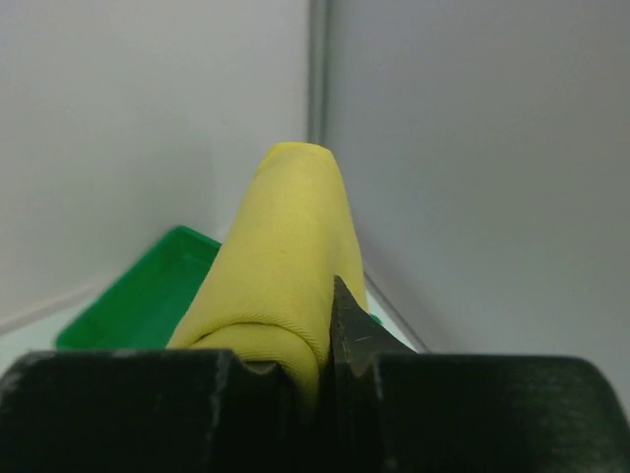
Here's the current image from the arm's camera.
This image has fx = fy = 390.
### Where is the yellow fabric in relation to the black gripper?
The yellow fabric is held between the jaws of the black gripper.

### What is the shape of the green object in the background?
The visible part of it looks roughly rectangular, with a rounded corner.

### Next: depth of the point at (51, 152) minus depth of the point at (37, 49). Report lengths in inches.
2.8 in.

### The cloth located at (286, 247) and the point at (164, 175): how much farther off is the second one, in inches?
18.5 in.

### Does the point at (327, 297) fall at a range of less than 9 in from the camera? Reply YES or NO.
YES.

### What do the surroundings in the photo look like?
It is a plain, pale corner where two light-coloured walls or panels meet.

